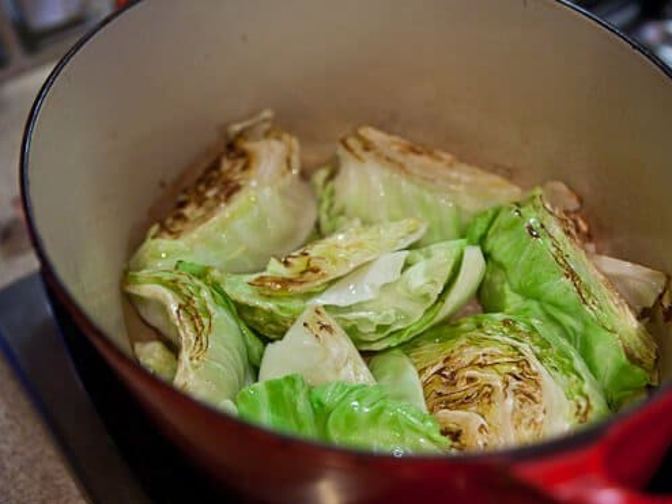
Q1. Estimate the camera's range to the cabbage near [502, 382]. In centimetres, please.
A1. Close to 45.6 centimetres.

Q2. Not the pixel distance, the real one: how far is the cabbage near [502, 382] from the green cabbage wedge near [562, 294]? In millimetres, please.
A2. Close to 45 millimetres.

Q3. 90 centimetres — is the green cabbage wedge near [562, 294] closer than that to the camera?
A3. Yes.

